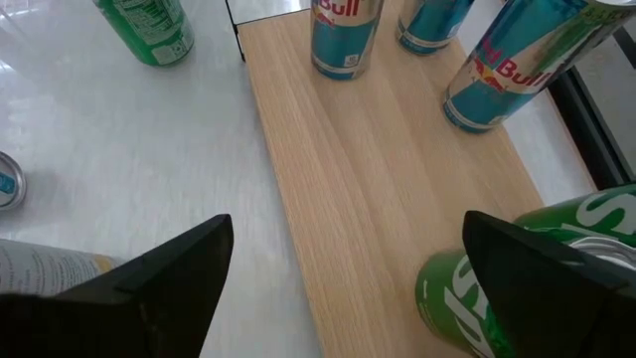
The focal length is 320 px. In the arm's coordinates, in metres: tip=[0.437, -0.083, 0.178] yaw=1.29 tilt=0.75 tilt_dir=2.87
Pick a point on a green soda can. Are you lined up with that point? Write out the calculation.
Green soda can: pixel (149, 21)
Where the gripper would land if lowered vertically: (333, 276)
Error right in the image ≈ -0.157 m
Error up in the image ≈ 0.206 m
Image right, in the arm's axes = (cos(yaw), sin(yaw)) = (cos(1.29), sin(1.29)) = (0.277, 0.961)
Image up, in the arm's axes = (-sin(yaw), cos(yaw)) = (-0.961, 0.277)
Move = error right × image right + error up × image up = -0.157 × (0.277, 0.961) + 0.206 × (-0.961, 0.277) = (-0.241, -0.094) m
Target = tip + move = (0.437, -0.083) + (-0.241, -0.094) = (0.196, -0.177) m
Length of the move = √((-0.241)² + (-0.094)²) = 0.259 m
Lined up (within 0.02 m)? 0.259 ≥ 0.02, so no
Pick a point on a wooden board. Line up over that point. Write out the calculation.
Wooden board: pixel (385, 173)
Where the gripper would land if lowered vertically: (333, 276)
Error right in the image ≈ 0.041 m
Error up in the image ≈ 0.078 m
Image right, in the arm's axes = (cos(yaw), sin(yaw)) = (cos(1.29), sin(1.29)) = (0.277, 0.961)
Image up, in the arm's axes = (-sin(yaw), cos(yaw)) = (-0.961, 0.277)
Move = error right × image right + error up × image up = 0.041 × (0.277, 0.961) + 0.078 × (-0.961, 0.277) = (-0.064, 0.061) m
Target = tip + move = (0.437, -0.083) + (-0.064, 0.061) = (0.373, -0.022) m
Length of the move = √((-0.064)² + 0.061²) = 0.088 m
Lined up already (within 0.02 m)? 0.088 ≥ 0.02, so no
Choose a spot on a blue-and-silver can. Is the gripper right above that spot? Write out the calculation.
Blue-and-silver can: pixel (431, 18)
Where the gripper would land if lowered vertically: (333, 276)
Error right in the image ≈ 0.078 m
Error up in the image ≈ 0.189 m
Image right, in the arm's axes = (cos(yaw), sin(yaw)) = (cos(1.29), sin(1.29)) = (0.277, 0.961)
Image up, in the arm's axes = (-sin(yaw), cos(yaw)) = (-0.961, 0.277)
Move = error right × image right + error up × image up = 0.078 × (0.277, 0.961) + 0.189 × (-0.961, 0.277) = (-0.160, 0.127) m
Target = tip + move = (0.437, -0.083) + (-0.160, 0.127) = (0.277, 0.044) m
Length of the move = √((-0.160)² + 0.127²) = 0.204 m
Lined up (within 0.02 m)? 0.204 ≥ 0.02, so no
